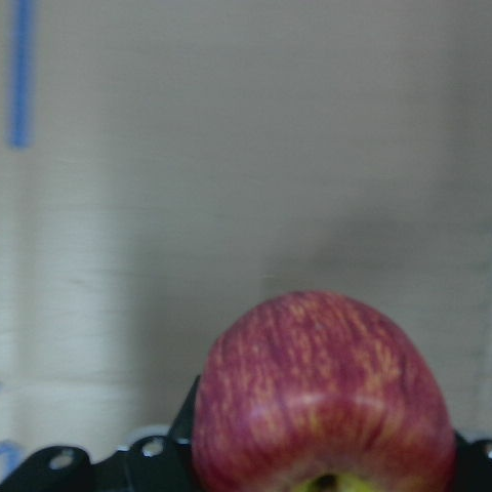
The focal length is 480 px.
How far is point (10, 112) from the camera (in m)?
0.231
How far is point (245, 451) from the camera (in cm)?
10.1
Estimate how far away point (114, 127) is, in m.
0.231
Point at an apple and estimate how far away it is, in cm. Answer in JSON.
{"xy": [321, 399], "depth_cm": 10.0}
